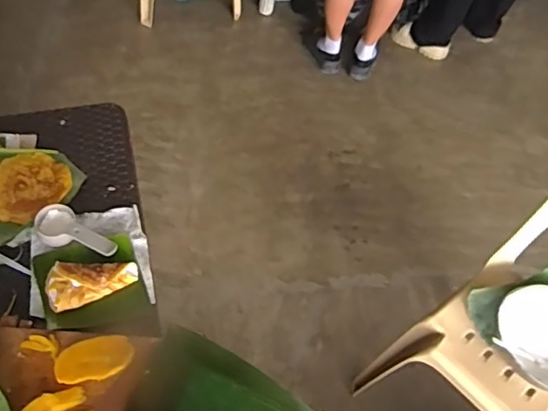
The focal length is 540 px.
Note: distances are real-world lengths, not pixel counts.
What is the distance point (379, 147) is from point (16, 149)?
1422 mm

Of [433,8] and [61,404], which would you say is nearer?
[61,404]

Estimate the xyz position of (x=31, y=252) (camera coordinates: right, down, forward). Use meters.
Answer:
(-0.411, 0.079, 0.857)

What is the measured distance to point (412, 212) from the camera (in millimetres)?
1942

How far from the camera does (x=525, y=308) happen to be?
1252 millimetres

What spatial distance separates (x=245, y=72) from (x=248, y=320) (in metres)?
1.106

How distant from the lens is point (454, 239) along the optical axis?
185.0cm

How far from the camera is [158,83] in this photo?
7.141 ft

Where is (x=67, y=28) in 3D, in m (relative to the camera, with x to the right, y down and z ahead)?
(-0.905, -0.781, 2.272)

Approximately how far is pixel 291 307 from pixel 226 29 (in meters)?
1.319

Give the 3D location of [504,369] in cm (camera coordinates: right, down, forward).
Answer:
(47.2, 34.8, 123.8)

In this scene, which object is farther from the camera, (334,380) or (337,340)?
(337,340)

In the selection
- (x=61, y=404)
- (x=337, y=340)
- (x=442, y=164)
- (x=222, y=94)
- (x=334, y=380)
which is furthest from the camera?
(x=222, y=94)

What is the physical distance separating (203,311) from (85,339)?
795 millimetres

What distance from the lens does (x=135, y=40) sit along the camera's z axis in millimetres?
2296

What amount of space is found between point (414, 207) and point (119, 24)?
1.447 m

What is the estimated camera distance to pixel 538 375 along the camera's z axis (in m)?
1.225

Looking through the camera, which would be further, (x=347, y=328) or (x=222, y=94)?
(x=222, y=94)

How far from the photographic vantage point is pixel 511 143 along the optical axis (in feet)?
7.398

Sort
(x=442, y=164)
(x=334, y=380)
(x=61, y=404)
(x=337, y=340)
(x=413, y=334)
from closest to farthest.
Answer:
(x=61, y=404)
(x=413, y=334)
(x=334, y=380)
(x=337, y=340)
(x=442, y=164)

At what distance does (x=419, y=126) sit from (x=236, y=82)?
2.318 feet

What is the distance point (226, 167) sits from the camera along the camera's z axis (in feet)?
6.450

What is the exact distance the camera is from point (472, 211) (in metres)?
1.868
